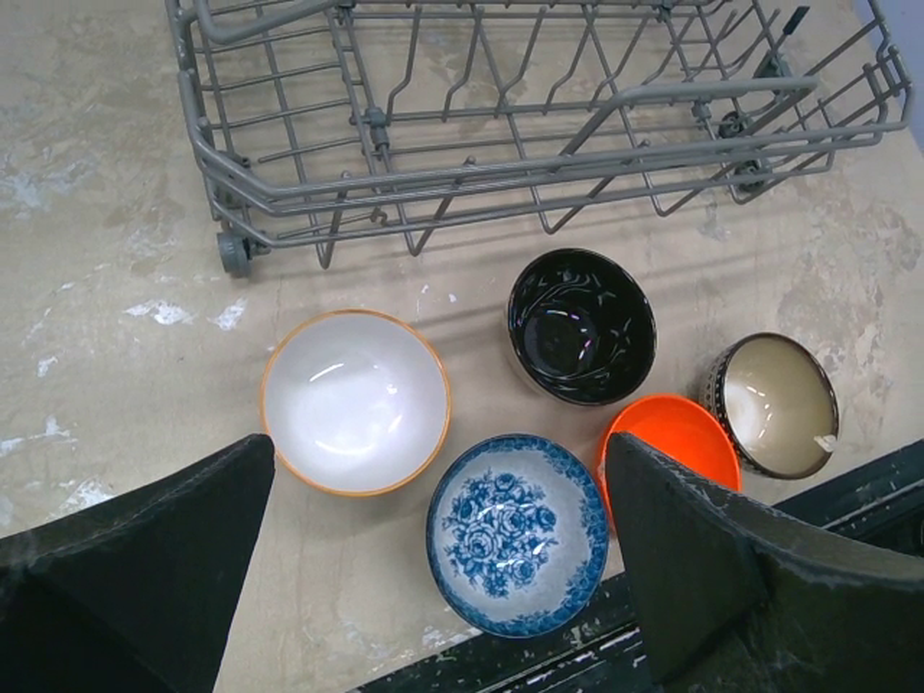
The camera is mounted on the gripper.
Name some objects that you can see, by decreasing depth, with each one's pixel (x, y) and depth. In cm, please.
beige patterned bowl: [777, 406], 46.6 cm
black bowl: [579, 327], 43.3 cm
gray dish rack: [322, 124], 42.5 cm
orange bowl: [677, 426], 41.3 cm
blue floral bowl: [517, 526], 38.8 cm
white bowl: [355, 402], 37.0 cm

